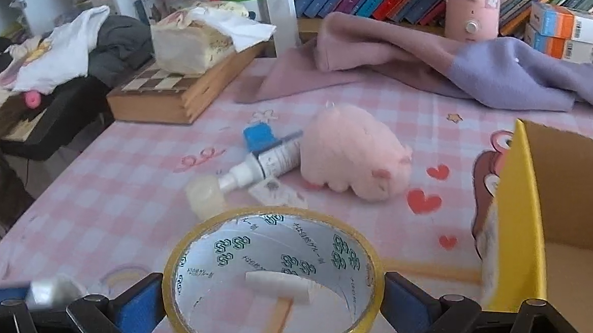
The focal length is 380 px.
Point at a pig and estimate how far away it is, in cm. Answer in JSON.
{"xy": [348, 151], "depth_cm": 32.1}
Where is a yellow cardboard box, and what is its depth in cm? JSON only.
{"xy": [588, 229], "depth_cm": 24.5}
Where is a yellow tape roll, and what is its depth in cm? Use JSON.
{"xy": [345, 258], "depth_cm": 14.1}
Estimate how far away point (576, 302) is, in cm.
22.8
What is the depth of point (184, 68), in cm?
50.2
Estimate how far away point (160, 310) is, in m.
0.118
